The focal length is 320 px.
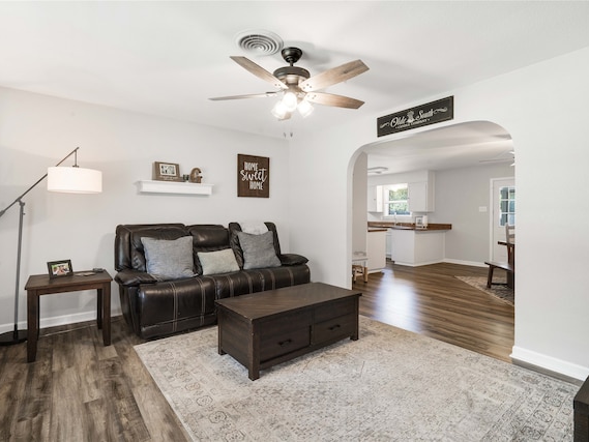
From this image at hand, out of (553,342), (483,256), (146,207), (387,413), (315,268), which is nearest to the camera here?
(387,413)

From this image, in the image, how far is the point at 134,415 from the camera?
75.1 inches

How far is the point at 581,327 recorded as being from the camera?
7.66 feet

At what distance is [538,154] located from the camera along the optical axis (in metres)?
2.52

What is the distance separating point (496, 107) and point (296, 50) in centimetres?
181

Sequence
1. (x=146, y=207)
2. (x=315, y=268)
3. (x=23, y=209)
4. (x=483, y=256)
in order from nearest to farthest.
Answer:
(x=23, y=209) → (x=146, y=207) → (x=315, y=268) → (x=483, y=256)

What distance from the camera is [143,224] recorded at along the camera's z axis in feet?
13.0

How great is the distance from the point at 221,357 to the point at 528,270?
8.53 feet

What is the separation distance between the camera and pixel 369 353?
8.90ft

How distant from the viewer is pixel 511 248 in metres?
5.08

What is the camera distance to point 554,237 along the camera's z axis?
2456 millimetres

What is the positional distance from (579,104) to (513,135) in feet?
1.44

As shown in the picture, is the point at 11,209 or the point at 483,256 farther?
the point at 483,256

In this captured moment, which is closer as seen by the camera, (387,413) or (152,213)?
(387,413)

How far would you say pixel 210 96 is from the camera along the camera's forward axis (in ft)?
11.0

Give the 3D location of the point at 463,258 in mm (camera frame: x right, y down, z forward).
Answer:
(3948, 873, 7514)

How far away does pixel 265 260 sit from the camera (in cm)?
401

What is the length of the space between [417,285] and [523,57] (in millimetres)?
3668

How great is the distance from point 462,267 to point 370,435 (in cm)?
623

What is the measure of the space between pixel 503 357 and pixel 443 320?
35.6 inches

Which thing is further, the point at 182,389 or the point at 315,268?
the point at 315,268

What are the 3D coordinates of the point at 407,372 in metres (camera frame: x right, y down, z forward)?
(0.84, 1.13, 2.40)

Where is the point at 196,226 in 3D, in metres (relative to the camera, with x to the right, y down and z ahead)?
(-1.25, 0.07, 4.10)
